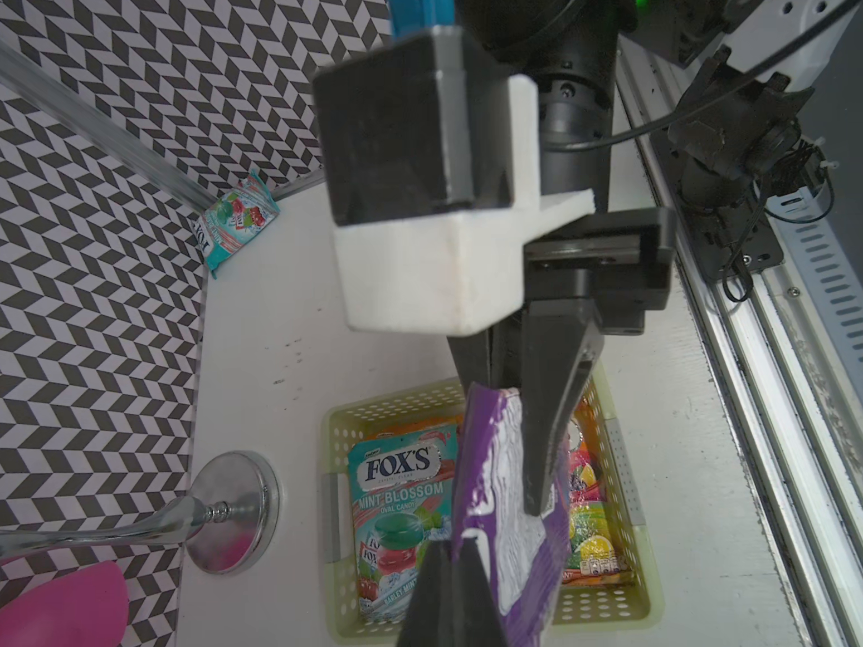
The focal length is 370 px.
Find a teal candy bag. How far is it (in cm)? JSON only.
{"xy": [236, 219], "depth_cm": 60.4}
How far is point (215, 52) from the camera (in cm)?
48.9
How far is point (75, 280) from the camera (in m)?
0.481
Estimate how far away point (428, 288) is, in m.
0.068
